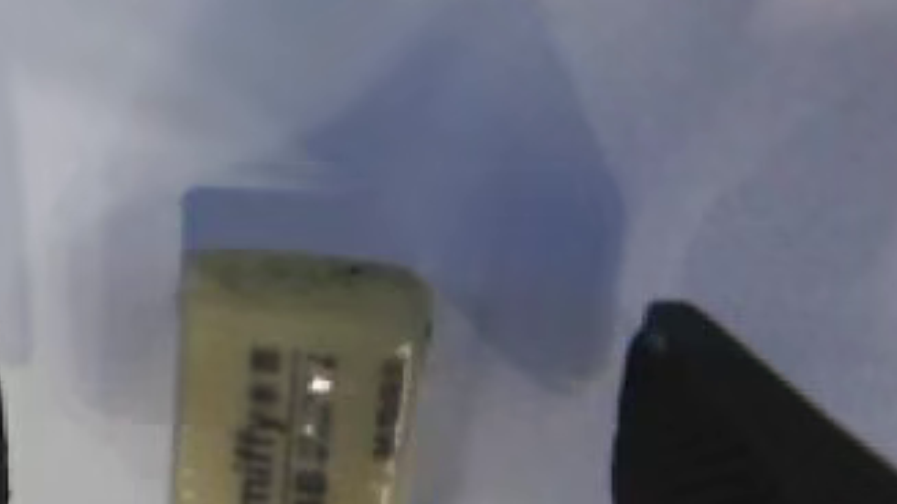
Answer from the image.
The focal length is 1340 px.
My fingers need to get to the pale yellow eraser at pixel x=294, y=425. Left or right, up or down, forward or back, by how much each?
left 0.0in, down 0.2in, back 0.2in
